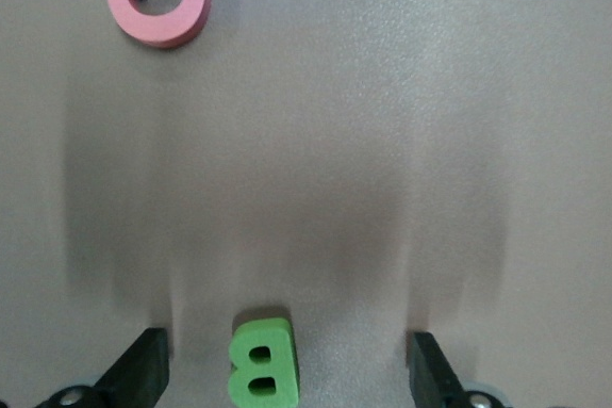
| distance from camera to the small green foam letter | 15 cm |
